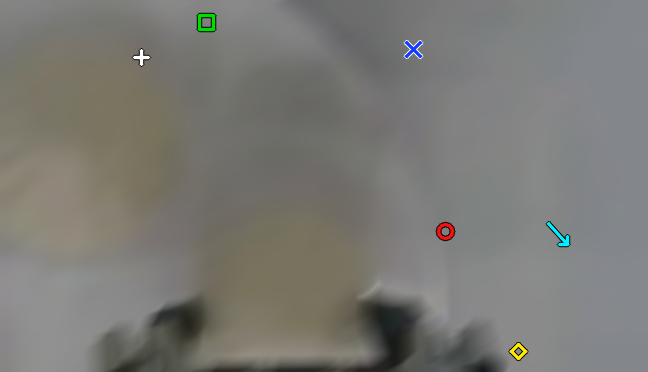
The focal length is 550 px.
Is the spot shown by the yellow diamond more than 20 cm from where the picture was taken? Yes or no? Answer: Yes
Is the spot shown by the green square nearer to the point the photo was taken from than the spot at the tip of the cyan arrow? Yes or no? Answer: Yes
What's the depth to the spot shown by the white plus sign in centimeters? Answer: 21.9 cm
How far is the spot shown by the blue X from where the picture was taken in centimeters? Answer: 28.5 cm
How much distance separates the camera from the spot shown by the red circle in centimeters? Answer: 29.6 cm
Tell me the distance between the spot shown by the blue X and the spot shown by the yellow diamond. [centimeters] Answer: 17.5 cm
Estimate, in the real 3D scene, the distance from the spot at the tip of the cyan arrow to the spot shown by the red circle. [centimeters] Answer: 8.1 cm
